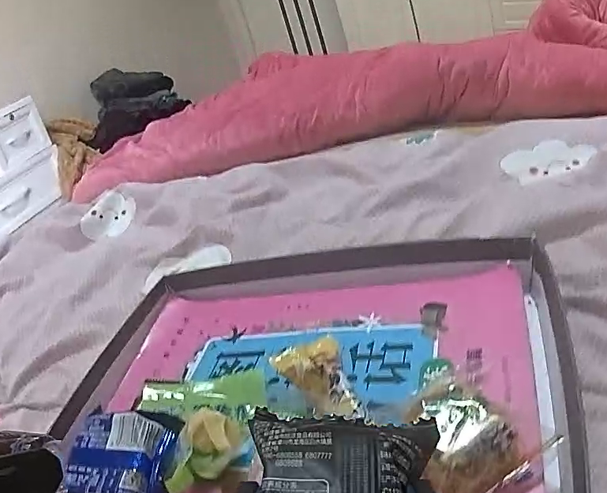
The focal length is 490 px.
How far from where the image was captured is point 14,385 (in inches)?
14.98

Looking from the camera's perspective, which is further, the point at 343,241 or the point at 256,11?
the point at 256,11

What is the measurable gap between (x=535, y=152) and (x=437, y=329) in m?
0.267

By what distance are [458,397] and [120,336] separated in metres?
0.257

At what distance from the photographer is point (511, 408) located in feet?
0.709

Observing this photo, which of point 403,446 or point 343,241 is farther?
point 343,241

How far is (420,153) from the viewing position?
1.725 ft

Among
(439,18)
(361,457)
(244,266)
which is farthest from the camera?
(439,18)

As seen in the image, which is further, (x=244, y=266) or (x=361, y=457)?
(x=244, y=266)

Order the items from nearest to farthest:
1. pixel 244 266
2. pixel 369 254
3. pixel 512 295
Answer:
pixel 512 295
pixel 369 254
pixel 244 266

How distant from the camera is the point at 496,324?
273 millimetres

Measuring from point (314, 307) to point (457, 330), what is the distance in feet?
0.356

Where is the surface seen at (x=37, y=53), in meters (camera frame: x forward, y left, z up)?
(1.888, 1.211, 0.972)

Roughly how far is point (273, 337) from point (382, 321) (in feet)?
0.250

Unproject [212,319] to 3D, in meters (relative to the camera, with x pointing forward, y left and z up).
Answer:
(0.371, 0.071, -0.055)

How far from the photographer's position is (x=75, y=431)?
0.281 metres

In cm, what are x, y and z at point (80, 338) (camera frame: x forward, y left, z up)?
(39.6, 20.0, -7.2)

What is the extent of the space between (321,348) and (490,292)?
12.4 cm

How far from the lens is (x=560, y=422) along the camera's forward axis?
194 mm

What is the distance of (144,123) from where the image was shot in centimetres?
205.5

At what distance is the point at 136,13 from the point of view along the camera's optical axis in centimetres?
249.0

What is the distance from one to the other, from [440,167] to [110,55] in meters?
2.408

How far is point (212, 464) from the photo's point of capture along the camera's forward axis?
0.698ft
